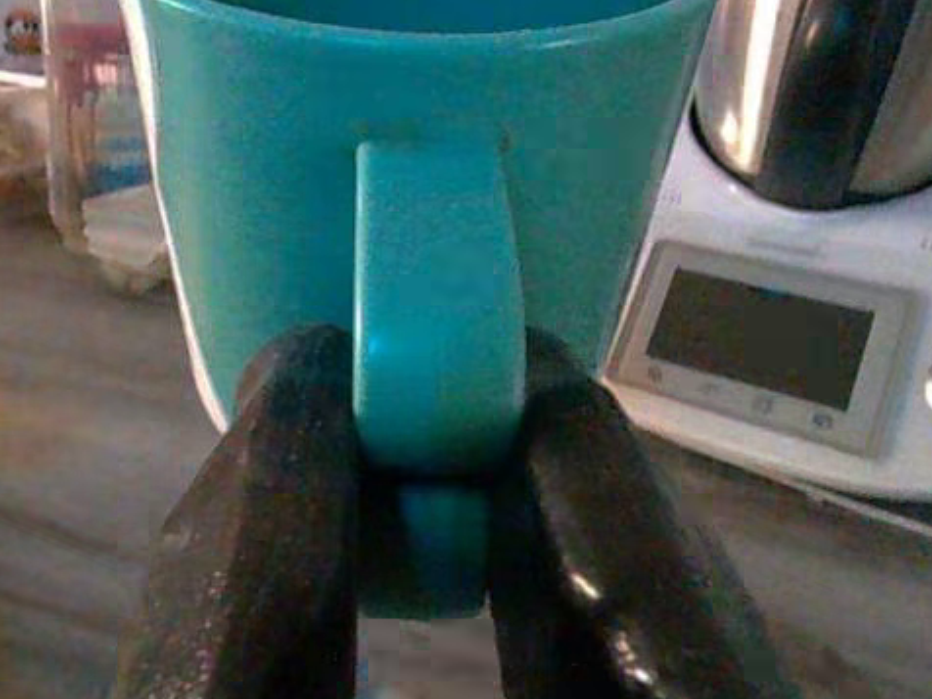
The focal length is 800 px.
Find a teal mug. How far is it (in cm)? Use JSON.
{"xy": [427, 81], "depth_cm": 8.2}
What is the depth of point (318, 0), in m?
0.151
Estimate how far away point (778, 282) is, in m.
0.365
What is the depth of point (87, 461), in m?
0.335
